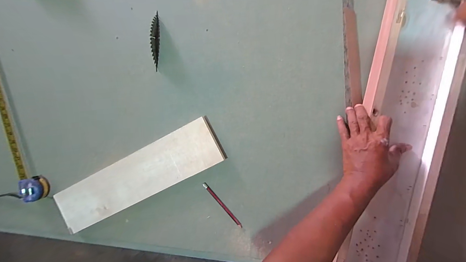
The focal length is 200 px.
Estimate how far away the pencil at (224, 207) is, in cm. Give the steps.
Opposite edges: (203, 183), (242, 227)
Physical size across the view ~ 15.0 cm
Apparent size = sqrt((242 - 203)**2 + (227 - 183)**2) = 59 px
Distance from the camera = focal length * physical size / apparent size = 200 * 15.0 / 59 = 50.8 cm
